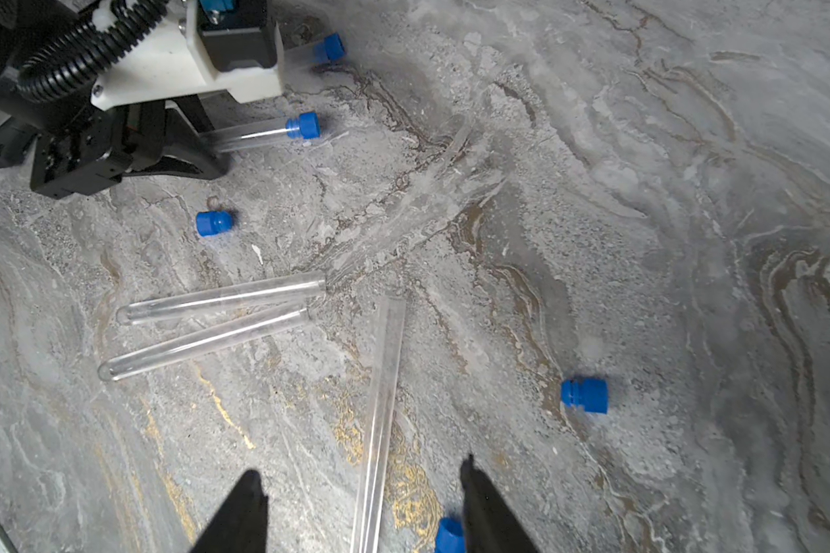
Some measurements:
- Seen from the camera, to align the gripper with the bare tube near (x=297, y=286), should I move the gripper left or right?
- left
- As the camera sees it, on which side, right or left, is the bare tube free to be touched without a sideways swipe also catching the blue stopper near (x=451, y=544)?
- left
